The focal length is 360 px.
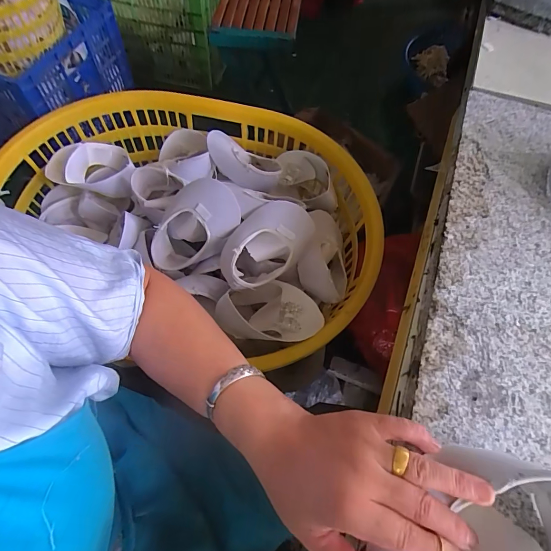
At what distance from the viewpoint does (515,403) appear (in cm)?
28.9

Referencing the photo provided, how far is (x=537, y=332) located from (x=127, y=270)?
369mm

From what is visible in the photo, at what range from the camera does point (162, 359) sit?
32.4cm

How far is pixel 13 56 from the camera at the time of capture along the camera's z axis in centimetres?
101.8

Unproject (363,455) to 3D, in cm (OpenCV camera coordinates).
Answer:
(5.9, 12.1, 23.9)

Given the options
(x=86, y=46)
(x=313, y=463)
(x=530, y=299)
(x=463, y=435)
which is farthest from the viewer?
(x=86, y=46)

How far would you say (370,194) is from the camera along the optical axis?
58.0 centimetres

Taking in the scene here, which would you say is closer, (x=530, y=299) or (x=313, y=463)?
(x=313, y=463)

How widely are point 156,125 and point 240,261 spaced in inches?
14.33

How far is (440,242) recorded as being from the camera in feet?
1.203

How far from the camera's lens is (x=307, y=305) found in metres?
0.534

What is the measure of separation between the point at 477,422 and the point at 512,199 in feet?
0.814

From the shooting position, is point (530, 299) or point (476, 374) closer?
point (476, 374)

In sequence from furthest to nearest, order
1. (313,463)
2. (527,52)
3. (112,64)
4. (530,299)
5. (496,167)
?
(112,64), (527,52), (496,167), (530,299), (313,463)

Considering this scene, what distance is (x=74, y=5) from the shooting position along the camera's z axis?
4.002ft

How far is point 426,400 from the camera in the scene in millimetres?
286

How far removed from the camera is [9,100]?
105.7 centimetres

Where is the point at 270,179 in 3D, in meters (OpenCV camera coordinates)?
(-0.008, -0.163, 0.606)

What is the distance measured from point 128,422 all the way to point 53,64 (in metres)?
1.165

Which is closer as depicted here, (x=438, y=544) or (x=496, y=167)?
(x=438, y=544)

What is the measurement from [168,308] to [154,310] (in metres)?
0.013

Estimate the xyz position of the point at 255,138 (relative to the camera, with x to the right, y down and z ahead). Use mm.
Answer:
(-39, -262, 680)

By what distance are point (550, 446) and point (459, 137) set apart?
0.338m
